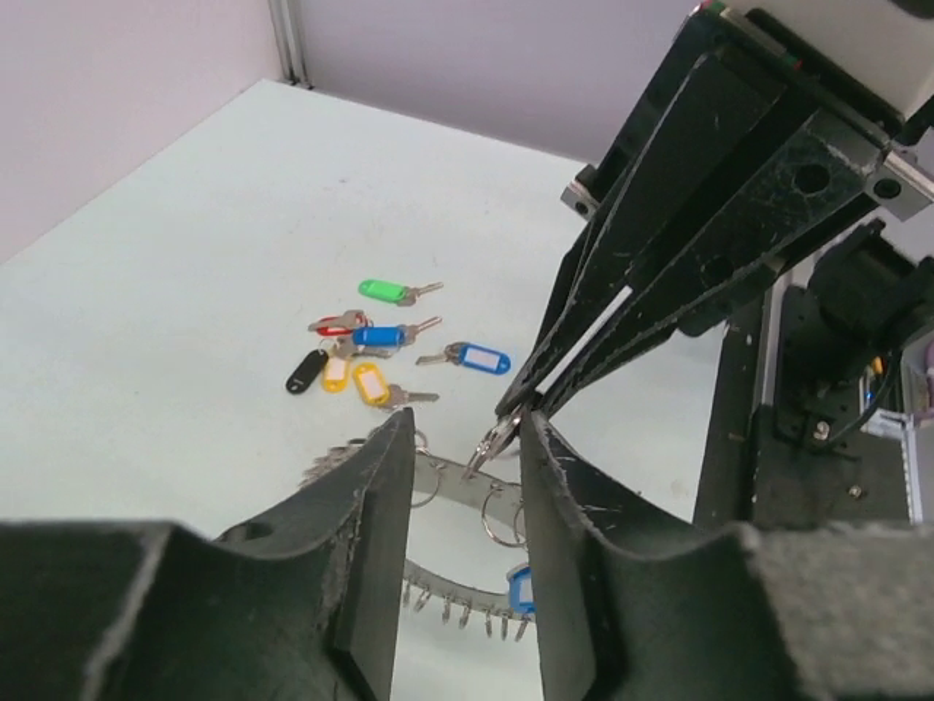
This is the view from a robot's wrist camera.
In the camera image, which side of the hand is the green key at (x=381, y=291) on: right or left?
A: right B: left
Answer: B
As the picture shows it, must the thin black key tag at (x=310, y=368) be moved right or left so that it lines up with the unmoving gripper?
A: right B: left
Answer: A
In the frame, is the yellow-tagged key at (x=374, y=390) right or left of the jaws?
A: right B: left
Answer: B
